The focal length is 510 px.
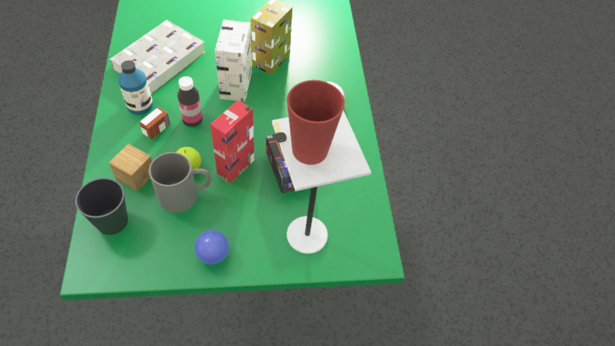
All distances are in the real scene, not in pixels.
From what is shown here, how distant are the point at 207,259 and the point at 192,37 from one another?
64.4cm

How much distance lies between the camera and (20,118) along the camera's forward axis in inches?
87.39

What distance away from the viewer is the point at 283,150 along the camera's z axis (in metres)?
0.799

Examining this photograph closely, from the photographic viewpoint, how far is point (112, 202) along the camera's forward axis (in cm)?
105.2

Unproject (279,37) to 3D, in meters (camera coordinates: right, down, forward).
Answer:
(-0.070, -0.337, 1.260)

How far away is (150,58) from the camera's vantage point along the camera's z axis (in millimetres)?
1278

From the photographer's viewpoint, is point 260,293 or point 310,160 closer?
point 310,160

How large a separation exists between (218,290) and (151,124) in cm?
41.7

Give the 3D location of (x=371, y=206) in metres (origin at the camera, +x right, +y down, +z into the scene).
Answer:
(0.141, 0.074, 1.117)

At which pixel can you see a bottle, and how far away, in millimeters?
(135,88), 1148 millimeters

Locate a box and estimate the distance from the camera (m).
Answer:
(233, 60), 1.152 m

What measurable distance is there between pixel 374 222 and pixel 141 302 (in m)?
1.075

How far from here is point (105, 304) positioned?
178.4 cm

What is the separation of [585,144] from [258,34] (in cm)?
181.2

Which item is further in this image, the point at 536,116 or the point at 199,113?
the point at 536,116

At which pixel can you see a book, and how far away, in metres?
(161, 53), 1.291 metres

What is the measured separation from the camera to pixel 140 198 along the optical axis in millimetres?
1089

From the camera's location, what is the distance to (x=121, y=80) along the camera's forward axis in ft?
3.743

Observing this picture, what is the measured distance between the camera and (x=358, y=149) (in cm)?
81.0

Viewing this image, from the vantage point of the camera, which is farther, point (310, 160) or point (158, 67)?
point (158, 67)
